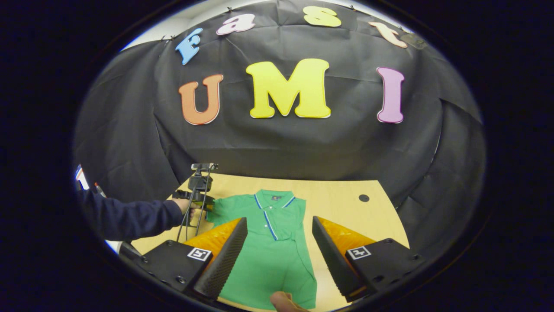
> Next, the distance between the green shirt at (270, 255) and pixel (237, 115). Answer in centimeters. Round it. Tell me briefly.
approx 64 centimeters
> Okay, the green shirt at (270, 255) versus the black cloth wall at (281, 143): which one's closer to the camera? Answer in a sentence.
The green shirt is nearer.
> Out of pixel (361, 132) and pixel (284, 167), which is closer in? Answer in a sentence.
Pixel (361, 132) is closest.
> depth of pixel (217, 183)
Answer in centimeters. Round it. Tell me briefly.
About 69 centimeters from the camera.
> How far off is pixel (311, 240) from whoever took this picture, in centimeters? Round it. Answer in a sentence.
The depth is 37 centimeters.
